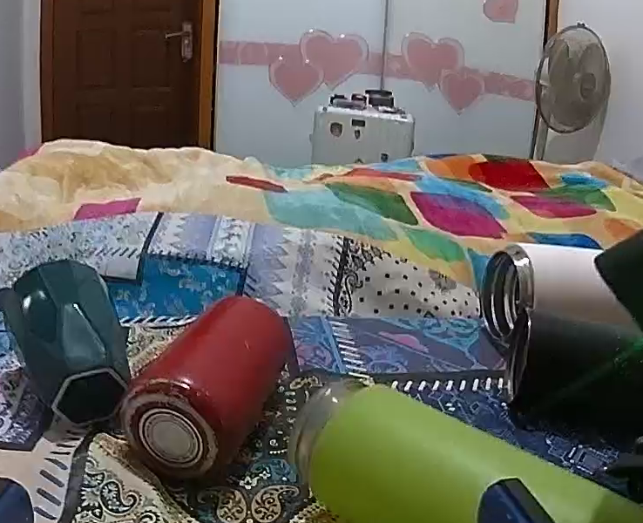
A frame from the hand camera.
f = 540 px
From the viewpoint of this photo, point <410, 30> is 7.0 ft away.
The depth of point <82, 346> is 0.9 ft.
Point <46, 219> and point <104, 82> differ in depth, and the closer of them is point <46, 219>.
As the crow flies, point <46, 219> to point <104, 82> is 7.3 ft.
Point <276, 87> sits 7.1 ft from the camera.
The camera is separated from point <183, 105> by 8.8 ft.
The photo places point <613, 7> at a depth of 5.8 ft.
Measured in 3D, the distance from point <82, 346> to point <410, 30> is 7.2 ft.
